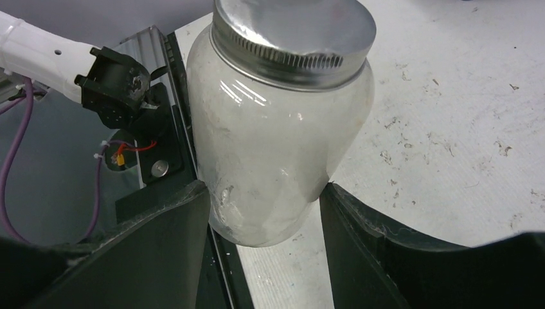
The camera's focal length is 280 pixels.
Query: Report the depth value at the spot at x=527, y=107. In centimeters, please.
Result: I'd say 34.7 centimeters.
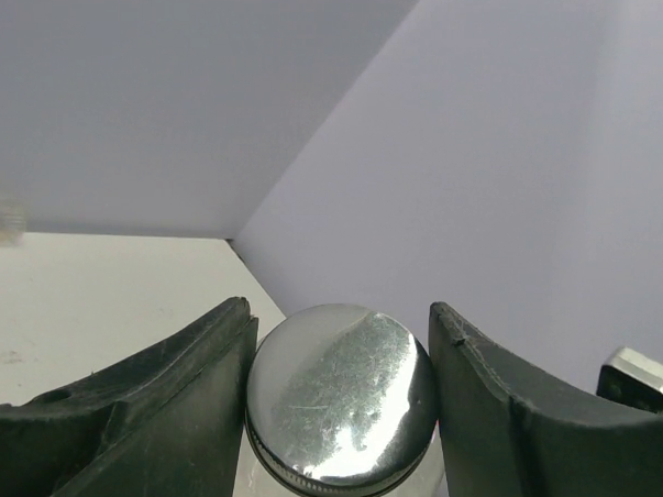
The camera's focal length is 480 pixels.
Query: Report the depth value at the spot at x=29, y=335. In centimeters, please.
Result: I'd say 57.1 centimeters.
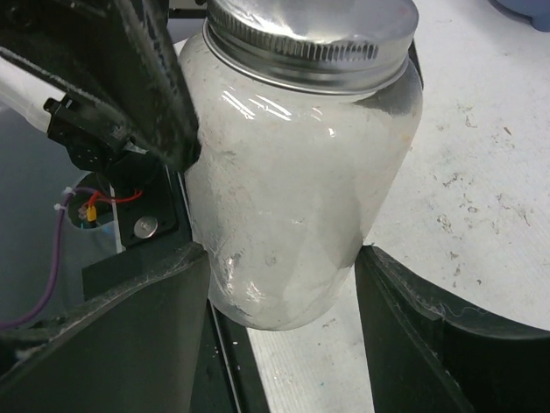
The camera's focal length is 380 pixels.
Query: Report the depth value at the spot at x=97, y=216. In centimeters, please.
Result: I'd say 48.3 centimeters.
